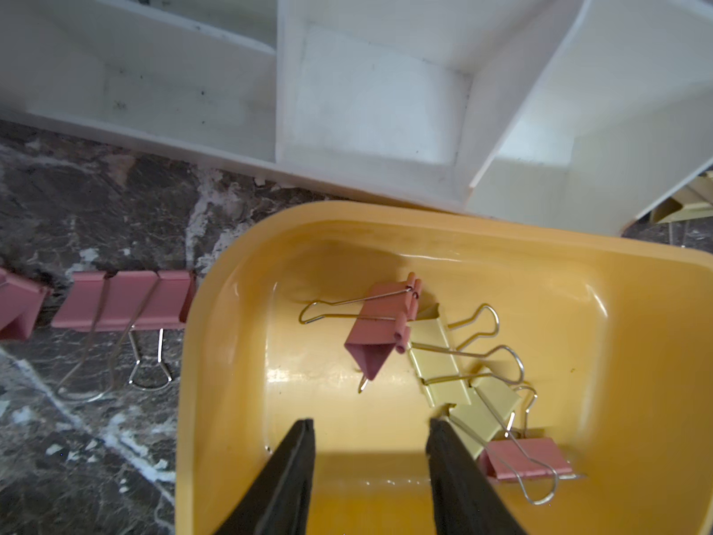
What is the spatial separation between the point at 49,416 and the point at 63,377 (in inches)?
0.80

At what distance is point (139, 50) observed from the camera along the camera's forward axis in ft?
0.369

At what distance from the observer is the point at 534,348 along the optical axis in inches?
7.24

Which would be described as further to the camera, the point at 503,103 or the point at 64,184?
the point at 64,184

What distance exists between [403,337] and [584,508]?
17.2 centimetres

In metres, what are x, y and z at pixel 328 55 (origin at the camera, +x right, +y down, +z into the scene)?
(-0.012, -0.084, 0.127)

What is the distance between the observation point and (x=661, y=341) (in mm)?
155

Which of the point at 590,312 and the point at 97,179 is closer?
the point at 97,179

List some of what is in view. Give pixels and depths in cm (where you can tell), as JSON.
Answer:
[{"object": "cream file organiser", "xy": [371, 93], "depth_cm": 13.1}, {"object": "pink binder clip", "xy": [377, 323]}, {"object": "yellow storage box", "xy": [624, 347], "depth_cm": 17.2}]

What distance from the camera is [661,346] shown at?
15.4 cm

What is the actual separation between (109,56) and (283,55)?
83 mm

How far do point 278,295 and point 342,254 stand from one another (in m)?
0.039

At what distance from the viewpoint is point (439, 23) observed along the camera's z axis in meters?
0.109

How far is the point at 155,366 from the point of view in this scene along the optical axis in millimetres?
162

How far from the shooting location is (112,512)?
168mm

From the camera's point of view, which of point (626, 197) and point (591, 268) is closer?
point (626, 197)

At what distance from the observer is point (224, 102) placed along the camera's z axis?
5.43 inches

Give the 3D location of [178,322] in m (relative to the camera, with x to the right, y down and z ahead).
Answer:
(-0.081, 0.023, 0.141)
